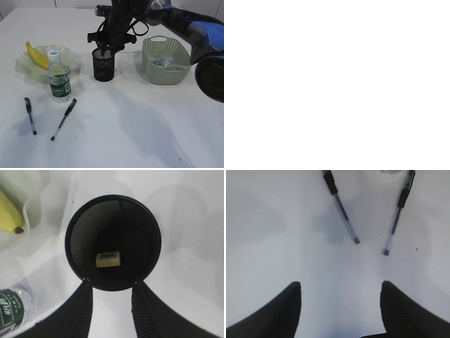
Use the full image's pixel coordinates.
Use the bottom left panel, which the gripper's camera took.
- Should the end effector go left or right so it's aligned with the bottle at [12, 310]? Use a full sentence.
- With the gripper as reference, the bottle at [12, 310] sits to the left.
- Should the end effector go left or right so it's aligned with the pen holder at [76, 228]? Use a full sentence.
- With the gripper as reference, the pen holder at [76, 228] sits to the left.
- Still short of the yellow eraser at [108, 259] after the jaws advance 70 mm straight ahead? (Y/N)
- Y.
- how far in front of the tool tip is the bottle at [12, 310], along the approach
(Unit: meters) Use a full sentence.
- Measured along the approach axis, the fingertips are short of the bottle at [12, 310] by 0.064 m.
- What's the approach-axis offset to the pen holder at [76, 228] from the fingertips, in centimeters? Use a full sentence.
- The fingertips would come level with the pen holder at [76, 228] after a forward move of 5.3 cm.
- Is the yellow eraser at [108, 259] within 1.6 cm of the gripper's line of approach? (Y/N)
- N.
